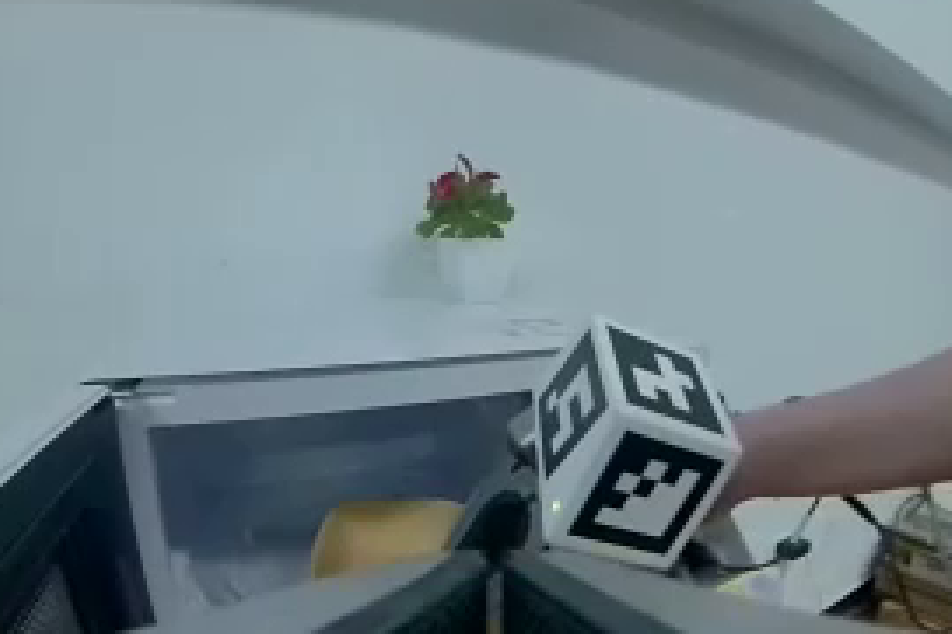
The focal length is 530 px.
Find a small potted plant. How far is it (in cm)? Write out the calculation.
Pixel: (467, 211)
Edges: (418, 229), (505, 229)
Size in pixels = 505 - 418 = 87 px
True size ≈ 10.1 cm
Depth = focal length * true size / size in pixels = 530 * 10.1 / 87 = 61.5 cm
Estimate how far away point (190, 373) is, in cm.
27.3
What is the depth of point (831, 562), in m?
1.221
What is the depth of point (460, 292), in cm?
56.4
